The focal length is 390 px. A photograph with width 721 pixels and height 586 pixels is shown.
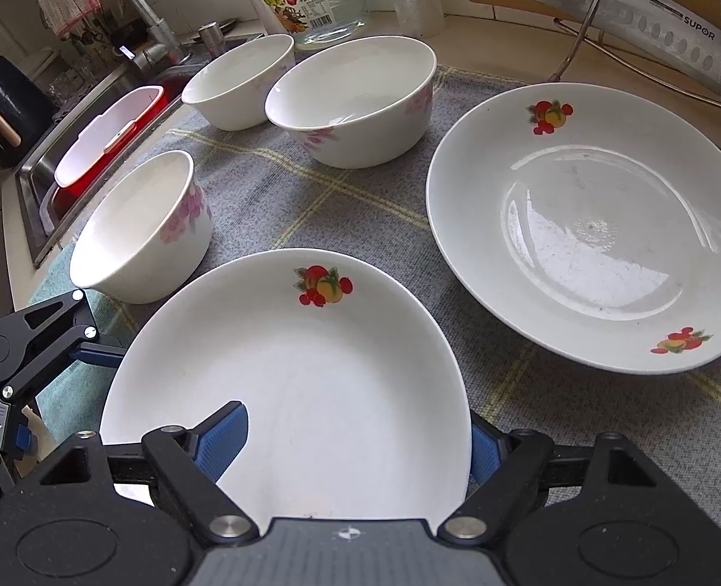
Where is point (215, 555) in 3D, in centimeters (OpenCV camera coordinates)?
(-2.1, 3.8, 4.6)

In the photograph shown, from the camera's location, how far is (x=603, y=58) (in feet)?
0.83

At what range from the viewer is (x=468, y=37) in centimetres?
31.8

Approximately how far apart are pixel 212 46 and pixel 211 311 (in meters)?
0.48

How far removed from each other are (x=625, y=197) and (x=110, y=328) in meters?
0.34

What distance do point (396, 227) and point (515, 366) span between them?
0.10m

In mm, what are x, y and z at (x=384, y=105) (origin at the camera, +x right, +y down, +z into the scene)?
(18, -135, 266)

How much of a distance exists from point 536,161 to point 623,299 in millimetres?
96

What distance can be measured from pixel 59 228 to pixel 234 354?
0.37 metres

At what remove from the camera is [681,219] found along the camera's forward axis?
0.16 meters

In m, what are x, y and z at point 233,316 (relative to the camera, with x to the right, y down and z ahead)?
(-0.059, 0.010, 0.179)

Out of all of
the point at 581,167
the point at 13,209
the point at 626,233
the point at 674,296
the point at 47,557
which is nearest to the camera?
the point at 47,557

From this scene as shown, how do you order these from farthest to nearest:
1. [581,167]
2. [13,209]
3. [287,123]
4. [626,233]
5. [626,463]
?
[13,209]
[287,123]
[581,167]
[626,233]
[626,463]

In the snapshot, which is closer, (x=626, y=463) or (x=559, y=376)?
(x=626, y=463)

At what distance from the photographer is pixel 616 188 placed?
184 mm

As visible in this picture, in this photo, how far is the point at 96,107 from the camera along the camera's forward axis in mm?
752

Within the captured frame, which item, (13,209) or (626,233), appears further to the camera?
(13,209)

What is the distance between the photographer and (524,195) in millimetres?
199

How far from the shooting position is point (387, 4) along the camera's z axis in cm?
39.2

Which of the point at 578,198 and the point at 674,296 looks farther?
the point at 578,198

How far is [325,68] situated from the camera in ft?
0.84

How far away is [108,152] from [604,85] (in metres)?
0.53

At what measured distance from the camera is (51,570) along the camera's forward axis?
0.03 metres
